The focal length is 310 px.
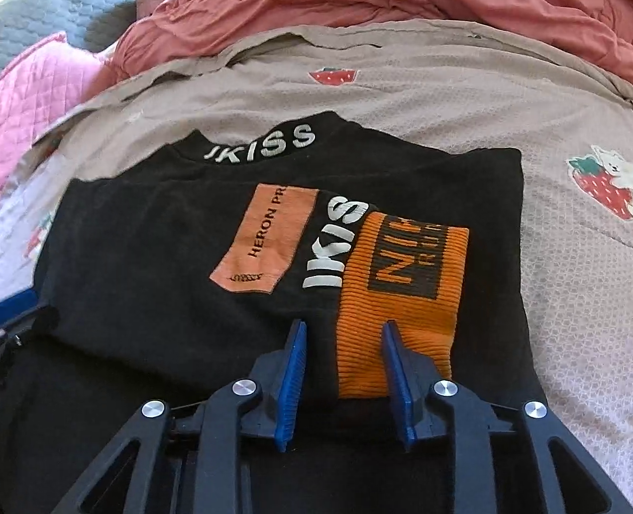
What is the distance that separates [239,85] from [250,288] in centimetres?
30.9

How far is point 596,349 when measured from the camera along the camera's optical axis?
9.4 cm

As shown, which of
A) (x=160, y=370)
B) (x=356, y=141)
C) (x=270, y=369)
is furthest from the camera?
(x=356, y=141)

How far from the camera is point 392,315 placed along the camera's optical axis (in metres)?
0.12

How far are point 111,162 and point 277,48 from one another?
0.948 feet

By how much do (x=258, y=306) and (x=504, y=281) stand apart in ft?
0.37

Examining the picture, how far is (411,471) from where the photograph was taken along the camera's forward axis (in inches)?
3.45

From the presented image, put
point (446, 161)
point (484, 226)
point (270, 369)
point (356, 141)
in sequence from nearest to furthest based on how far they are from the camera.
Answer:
point (270, 369) → point (484, 226) → point (446, 161) → point (356, 141)

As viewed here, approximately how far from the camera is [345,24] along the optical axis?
40.2cm

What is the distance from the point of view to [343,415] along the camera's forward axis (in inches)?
4.11

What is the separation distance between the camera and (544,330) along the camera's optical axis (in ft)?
0.36

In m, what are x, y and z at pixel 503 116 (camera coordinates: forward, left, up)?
(0.214, -0.164, 0.127)

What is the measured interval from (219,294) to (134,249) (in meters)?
0.08

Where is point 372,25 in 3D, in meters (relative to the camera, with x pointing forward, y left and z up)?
(0.358, -0.076, 0.351)

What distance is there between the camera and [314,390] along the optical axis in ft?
0.35

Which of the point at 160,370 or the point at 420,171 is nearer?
the point at 160,370

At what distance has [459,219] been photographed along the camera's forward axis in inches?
5.60

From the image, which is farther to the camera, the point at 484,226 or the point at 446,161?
the point at 446,161

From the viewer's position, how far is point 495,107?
0.22 metres

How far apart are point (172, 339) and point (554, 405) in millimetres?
170

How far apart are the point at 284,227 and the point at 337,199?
32mm

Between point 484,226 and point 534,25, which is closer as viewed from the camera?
point 484,226

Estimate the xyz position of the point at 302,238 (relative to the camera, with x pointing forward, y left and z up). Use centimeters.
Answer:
(15.4, 0.7, 0.9)
